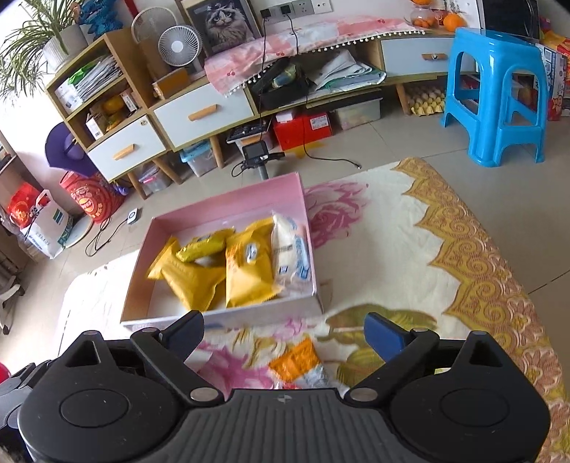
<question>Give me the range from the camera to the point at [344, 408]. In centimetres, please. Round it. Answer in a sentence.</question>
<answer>In this image, the depth of the point at [344, 408] is roughly 5 cm.</answer>
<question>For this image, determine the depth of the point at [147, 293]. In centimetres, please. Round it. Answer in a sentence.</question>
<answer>The range from the camera to the point at [147, 293] is 35 cm.</answer>
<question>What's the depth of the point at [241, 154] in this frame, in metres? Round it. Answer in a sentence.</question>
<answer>In this image, the depth of the point at [241, 154] is roughly 1.22 m.</answer>
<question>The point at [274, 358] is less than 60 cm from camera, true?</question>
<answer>Yes</answer>
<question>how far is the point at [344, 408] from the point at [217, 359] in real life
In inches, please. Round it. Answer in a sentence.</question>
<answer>The actual distance between the point at [217, 359] and the point at [344, 408] is close to 10 in.</answer>
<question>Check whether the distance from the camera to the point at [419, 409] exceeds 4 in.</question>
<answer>No</answer>
